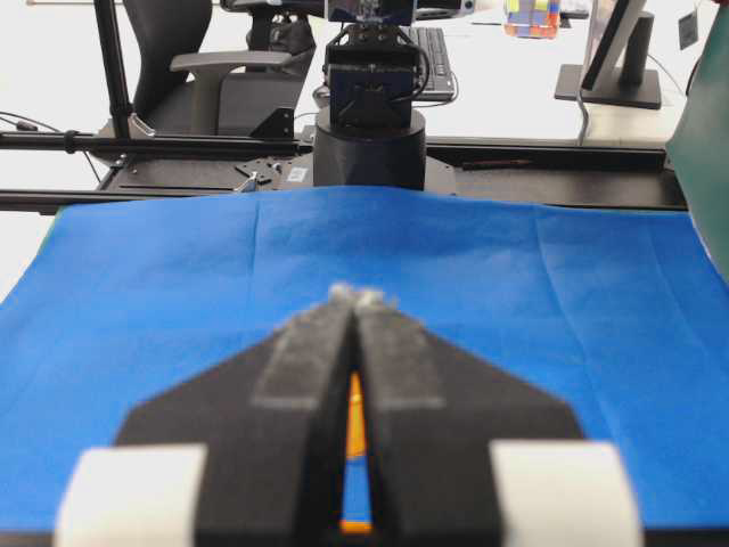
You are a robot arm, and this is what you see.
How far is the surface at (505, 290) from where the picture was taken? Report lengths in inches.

The depth is 27.3 in.

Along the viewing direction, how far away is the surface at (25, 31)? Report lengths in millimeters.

That's 2545 mm.

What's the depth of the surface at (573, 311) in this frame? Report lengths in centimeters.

Maybe 66.5 cm.

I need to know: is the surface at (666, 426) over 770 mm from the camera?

no

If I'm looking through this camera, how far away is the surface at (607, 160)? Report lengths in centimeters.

I'd estimate 95.9 cm.

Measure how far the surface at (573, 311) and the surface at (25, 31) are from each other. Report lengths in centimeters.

About 247.8 cm, straight-line.

